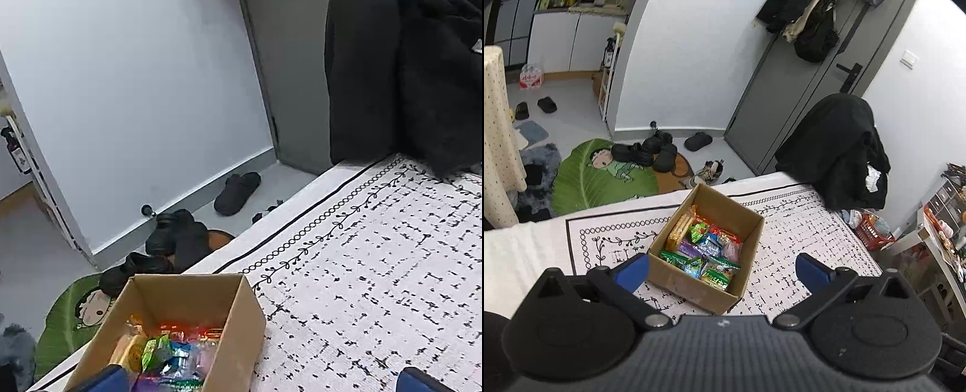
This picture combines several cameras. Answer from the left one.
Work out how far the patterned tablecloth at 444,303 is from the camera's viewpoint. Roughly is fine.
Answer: 428 millimetres.
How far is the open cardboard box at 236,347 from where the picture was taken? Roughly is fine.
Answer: 379 millimetres.
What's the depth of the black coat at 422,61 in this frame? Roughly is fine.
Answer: 608 millimetres.
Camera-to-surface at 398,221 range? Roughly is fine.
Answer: 572 millimetres.
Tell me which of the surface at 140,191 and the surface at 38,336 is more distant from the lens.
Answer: The surface at 140,191.
